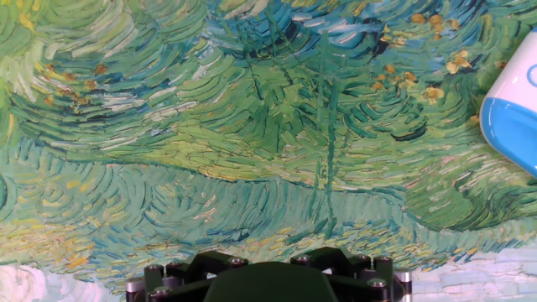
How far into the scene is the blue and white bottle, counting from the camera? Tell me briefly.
The distance between the lens and the blue and white bottle is 41.6 cm.
